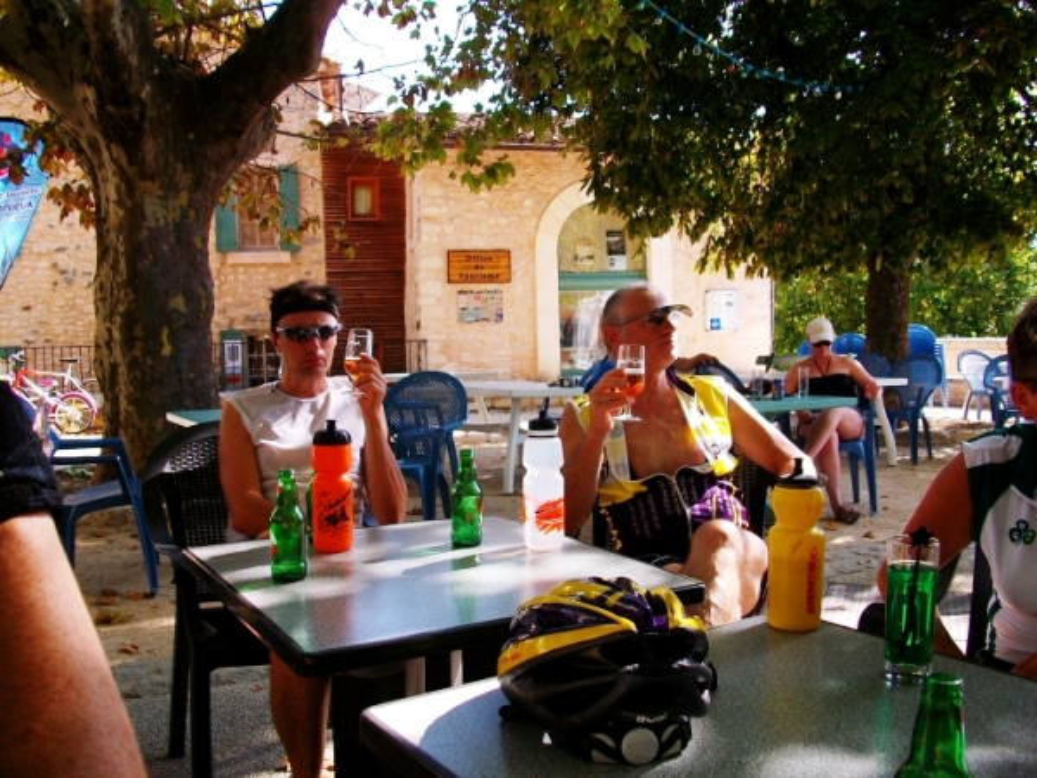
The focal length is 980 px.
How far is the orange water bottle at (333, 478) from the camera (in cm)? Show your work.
Edges: (331, 419), (330, 553)
True size ≈ 32.5 cm
Apparent size = √((331 − 330)² + (553 − 419)²) = 134 px
Depth = focal length × true size ÷ apparent size = 980 × 32.5 ÷ 134 = 237.7 cm
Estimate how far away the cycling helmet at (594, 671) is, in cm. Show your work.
Edges: (497, 671), (716, 671)
True size ≈ 28.3 cm
Apparent size = 716 − 497 = 219 px
Depth = focal length × true size ÷ apparent size = 980 × 28.3 ÷ 219 = 126.6 cm
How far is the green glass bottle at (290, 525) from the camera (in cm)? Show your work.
Edges: (284, 469), (290, 582)
True size ≈ 25.4 cm
Apparent size = √((290 − 284)² + (582 − 469)²) = 113 px
Depth = focal length × true size ÷ apparent size = 980 × 25.4 ÷ 113 = 220.3 cm
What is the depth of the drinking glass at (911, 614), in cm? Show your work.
Edges: (919, 528), (913, 683)
True size ≈ 25.2 cm
Apparent size = √((919 − 913)² + (683 − 528)²) = 155 px
Depth = focal length × true size ÷ apparent size = 980 × 25.2 ÷ 155 = 159.3 cm
